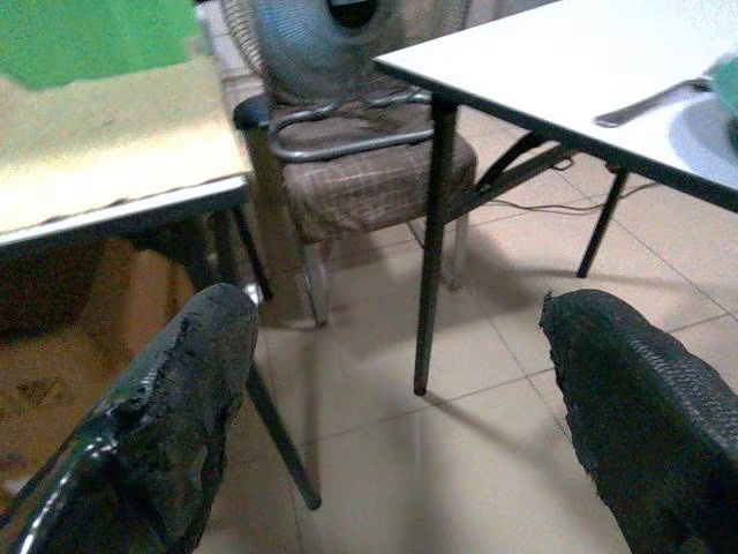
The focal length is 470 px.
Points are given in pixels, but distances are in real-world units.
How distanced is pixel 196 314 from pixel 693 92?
524mm

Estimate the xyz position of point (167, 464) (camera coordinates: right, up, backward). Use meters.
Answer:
(-0.027, -0.026, -0.063)

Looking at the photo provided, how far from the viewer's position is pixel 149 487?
61 millimetres

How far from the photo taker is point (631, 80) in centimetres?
49.5

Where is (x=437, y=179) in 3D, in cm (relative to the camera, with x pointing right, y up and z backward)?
(10.3, 13.7, -70.0)

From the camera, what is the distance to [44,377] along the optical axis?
629 millimetres

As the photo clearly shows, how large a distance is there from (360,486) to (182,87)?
730 mm

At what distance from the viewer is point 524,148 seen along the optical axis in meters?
0.639

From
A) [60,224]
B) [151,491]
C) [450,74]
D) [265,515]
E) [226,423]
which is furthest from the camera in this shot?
[265,515]

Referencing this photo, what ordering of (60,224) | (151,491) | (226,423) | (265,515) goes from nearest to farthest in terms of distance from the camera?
(151,491), (226,423), (60,224), (265,515)

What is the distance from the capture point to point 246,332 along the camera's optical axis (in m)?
0.093

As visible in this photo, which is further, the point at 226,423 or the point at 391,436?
the point at 391,436

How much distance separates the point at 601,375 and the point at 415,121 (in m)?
0.989

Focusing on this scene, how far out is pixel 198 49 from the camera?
596mm

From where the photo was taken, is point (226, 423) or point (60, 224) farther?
point (60, 224)

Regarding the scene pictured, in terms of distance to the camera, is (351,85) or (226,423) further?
(351,85)

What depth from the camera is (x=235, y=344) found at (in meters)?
0.088

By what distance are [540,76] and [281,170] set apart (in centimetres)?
57.9

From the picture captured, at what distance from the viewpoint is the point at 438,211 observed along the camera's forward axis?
0.732m

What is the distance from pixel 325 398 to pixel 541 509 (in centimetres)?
46.5

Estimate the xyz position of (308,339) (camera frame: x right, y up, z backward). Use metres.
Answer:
(-0.145, -0.165, -1.137)

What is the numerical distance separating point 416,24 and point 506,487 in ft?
2.882

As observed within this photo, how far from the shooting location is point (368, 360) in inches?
42.59
